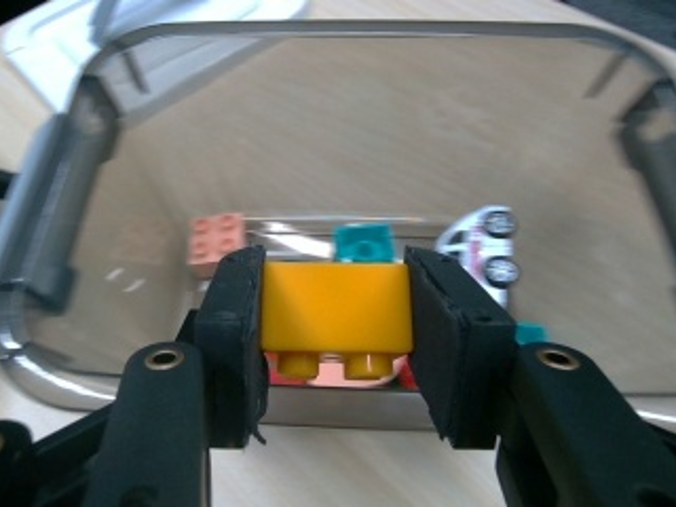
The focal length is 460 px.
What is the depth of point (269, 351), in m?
0.092
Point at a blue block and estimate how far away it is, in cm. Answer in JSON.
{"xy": [366, 243], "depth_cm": 26.2}
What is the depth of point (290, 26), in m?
0.202
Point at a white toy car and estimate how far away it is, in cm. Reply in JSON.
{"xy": [478, 241], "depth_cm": 23.9}
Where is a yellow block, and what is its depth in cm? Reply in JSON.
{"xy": [334, 303], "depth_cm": 9.4}
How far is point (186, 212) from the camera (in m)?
0.284
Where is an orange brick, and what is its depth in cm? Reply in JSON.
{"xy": [218, 229], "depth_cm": 27.4}
